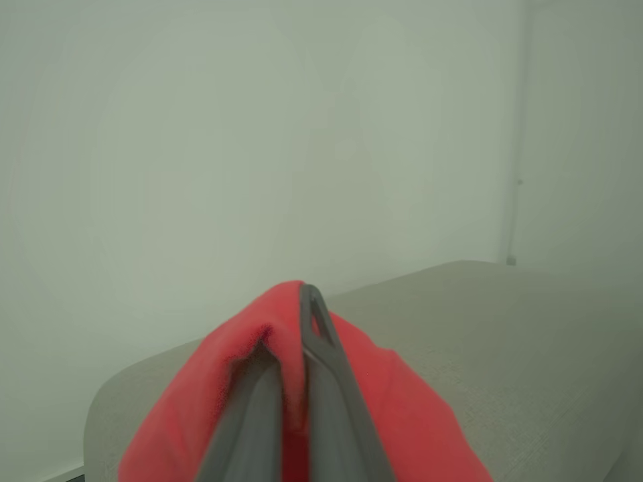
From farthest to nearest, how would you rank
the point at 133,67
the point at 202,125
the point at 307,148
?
the point at 307,148, the point at 202,125, the point at 133,67

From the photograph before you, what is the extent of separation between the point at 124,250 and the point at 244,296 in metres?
0.309

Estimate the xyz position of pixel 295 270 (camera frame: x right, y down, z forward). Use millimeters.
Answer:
(-78, 83, 927)

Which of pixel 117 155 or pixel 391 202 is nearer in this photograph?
pixel 117 155

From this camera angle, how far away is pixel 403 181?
1.137m

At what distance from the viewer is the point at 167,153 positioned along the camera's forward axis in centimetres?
67.2

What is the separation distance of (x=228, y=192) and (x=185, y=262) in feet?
0.631

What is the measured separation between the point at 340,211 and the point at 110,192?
59.7 cm

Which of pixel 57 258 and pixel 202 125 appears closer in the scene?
pixel 57 258

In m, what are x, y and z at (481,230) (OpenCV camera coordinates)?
(0.588, -0.038, 1.285)

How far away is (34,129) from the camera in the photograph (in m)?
0.534

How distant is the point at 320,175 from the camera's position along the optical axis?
3.001 ft

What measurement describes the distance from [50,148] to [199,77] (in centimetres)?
31.7

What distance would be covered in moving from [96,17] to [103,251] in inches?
16.67

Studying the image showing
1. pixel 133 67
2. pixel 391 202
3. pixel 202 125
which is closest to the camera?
pixel 133 67

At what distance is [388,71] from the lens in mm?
996

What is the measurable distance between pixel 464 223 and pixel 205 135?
1.035m

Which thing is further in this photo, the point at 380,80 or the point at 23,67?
the point at 380,80

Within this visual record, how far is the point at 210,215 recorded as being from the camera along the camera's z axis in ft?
2.463

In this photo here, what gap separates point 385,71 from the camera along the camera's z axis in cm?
98.9

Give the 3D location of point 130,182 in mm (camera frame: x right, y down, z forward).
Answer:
(-384, -120, 638)

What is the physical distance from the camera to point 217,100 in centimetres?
71.5

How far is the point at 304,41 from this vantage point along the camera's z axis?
2.674 feet
